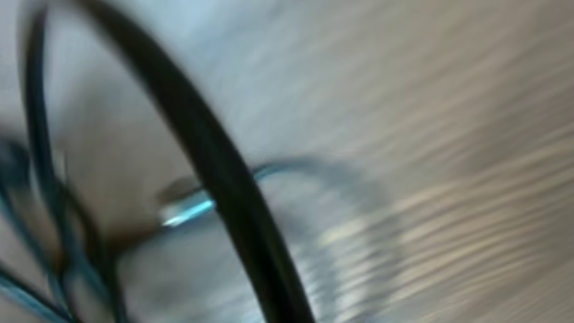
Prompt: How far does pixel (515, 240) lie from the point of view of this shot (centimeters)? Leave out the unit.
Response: 27.2

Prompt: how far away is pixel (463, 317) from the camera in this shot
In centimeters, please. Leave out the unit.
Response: 27.0

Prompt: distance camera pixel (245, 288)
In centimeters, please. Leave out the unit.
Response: 23.9

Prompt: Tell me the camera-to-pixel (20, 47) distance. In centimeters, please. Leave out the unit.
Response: 20.8

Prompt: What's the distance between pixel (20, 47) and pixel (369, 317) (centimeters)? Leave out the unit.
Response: 19.8

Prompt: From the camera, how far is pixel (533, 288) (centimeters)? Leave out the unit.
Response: 27.9

